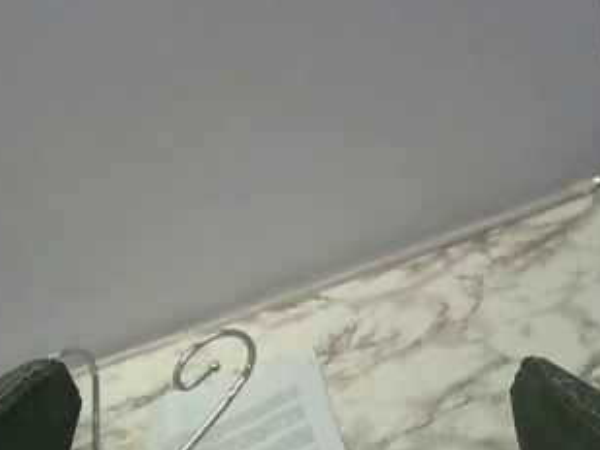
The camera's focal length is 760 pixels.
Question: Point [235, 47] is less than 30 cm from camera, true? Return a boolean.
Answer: false

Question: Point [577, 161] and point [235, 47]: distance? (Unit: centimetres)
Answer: Around 41.4 cm, point to point.

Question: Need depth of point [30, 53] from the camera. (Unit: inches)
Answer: 28.5 in from the camera.

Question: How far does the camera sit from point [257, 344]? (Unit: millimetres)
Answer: Approximately 882 mm.

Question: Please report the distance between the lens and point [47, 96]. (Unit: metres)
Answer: That's 0.752 m.

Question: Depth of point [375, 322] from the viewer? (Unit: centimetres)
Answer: Estimated at 83.7 cm.

